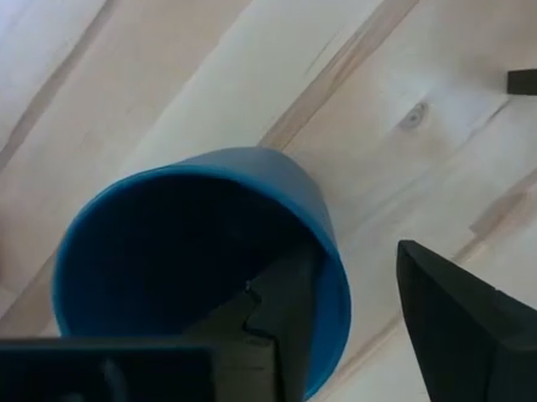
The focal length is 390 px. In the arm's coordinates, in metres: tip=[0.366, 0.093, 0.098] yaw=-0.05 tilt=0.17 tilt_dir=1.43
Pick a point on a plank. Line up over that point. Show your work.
Plank: pixel (28, 29)
Going straight down, the gripper lands at: (339, 193)
Gap right in the image ≈ -0.145 m
Gap up in the image ≈ 0.078 m
Image right, in the arm's axes = (cos(yaw), sin(yaw)) = (cos(-0.05), sin(-0.05)) = (0.999, -0.050)
Image up, in the arm's axes = (-sin(yaw), cos(yaw)) = (0.050, 0.999)
Move = gap right × image right + gap up × image up = -0.145 × (0.999, -0.050) + 0.078 × (0.050, 0.999) = (-0.141, 0.085) m
Target = tip + move = (0.366, 0.093) + (-0.141, 0.085) = (0.225, 0.178) m
Distance to move = √((-0.141)² + 0.085²) = 0.165 m
Lined up before the move (within 0.02 m)? 0.165 ≥ 0.02, so no
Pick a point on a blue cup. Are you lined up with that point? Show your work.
Blue cup: pixel (190, 225)
Going straight down, the gripper lands at: (339, 193)
Gap right in the image ≈ -0.067 m
Gap up in the image ≈ -0.009 m
Image right, in the arm's axes = (cos(yaw), sin(yaw)) = (cos(-0.05), sin(-0.05)) = (0.999, -0.050)
Image up, in the arm's axes = (-sin(yaw), cos(yaw)) = (0.050, 0.999)
Move = gap right × image right + gap up × image up = -0.067 × (0.999, -0.050) + (-0.009) × (0.050, 0.999) = (-0.067, -0.006) m
Target = tip + move = (0.366, 0.093) + (-0.067, -0.006) = (0.299, 0.087) m
Distance to move = √((-0.067)² + (-0.006)²) = 0.067 m
Lined up (within 0.02 m)? 0.067 ≥ 0.02, so no
